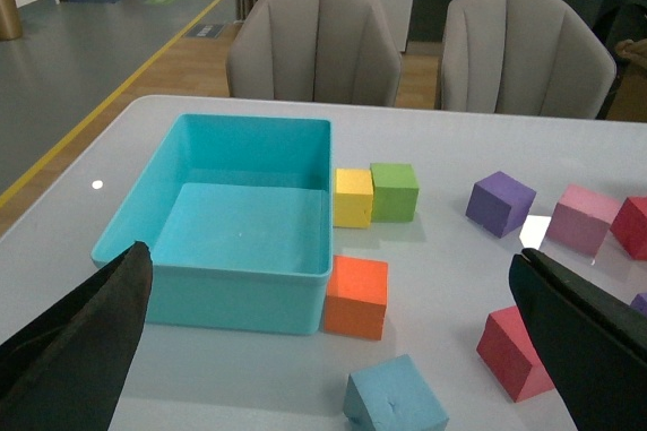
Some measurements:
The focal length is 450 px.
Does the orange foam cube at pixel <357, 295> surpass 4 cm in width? Yep
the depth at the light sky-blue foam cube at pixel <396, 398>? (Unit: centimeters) 36.2 cm
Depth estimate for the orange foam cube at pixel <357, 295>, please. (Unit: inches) 17.8 in
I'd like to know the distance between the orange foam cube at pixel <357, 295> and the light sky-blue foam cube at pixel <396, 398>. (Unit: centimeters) 10.8 cm
